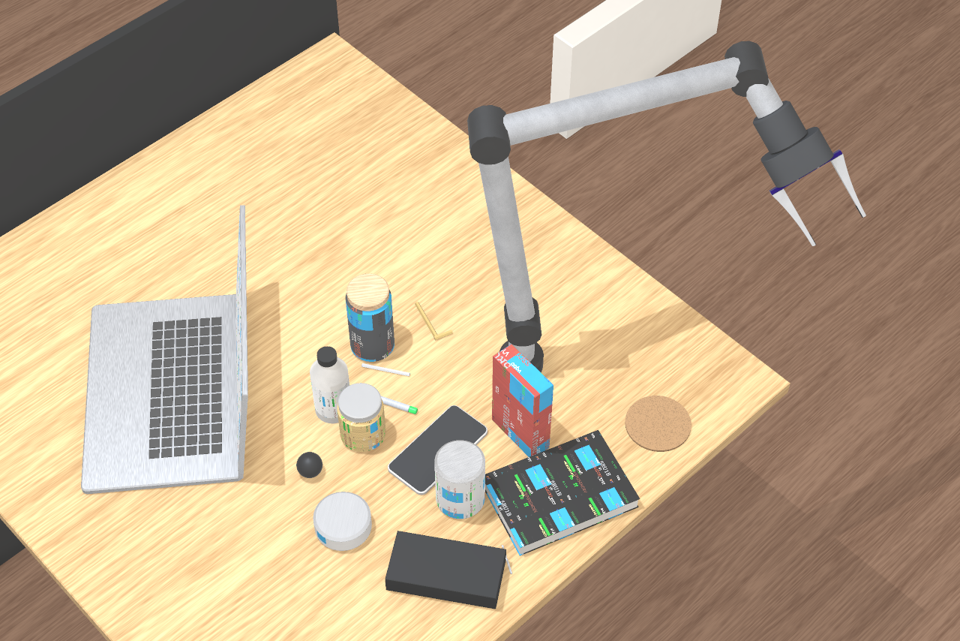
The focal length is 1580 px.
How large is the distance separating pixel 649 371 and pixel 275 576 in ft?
2.229

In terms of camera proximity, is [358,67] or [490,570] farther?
[358,67]

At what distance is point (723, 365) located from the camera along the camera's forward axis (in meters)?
2.532

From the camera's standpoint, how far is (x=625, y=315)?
8.505 feet

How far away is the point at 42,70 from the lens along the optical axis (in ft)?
13.670

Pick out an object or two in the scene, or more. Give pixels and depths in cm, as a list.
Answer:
- box (445, 570): 226.8 cm
- jar (370, 317): 243.5 cm

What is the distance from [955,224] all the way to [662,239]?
72.0cm

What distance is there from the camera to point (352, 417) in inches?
92.77

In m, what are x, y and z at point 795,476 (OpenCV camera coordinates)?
(0.682, 0.338, 3.407)

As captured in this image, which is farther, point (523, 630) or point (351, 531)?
point (523, 630)

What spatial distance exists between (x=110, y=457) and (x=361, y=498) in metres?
0.398

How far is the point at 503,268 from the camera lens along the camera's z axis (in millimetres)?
2304

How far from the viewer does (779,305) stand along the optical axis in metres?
3.694

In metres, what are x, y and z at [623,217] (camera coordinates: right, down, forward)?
(0.352, -0.252, 3.858)

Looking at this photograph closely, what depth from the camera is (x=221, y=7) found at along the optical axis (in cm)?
274.2

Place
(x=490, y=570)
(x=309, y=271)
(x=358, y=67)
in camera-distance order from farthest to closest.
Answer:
(x=358, y=67)
(x=309, y=271)
(x=490, y=570)

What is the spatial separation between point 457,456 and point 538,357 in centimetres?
27.5

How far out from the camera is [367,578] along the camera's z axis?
7.538 ft
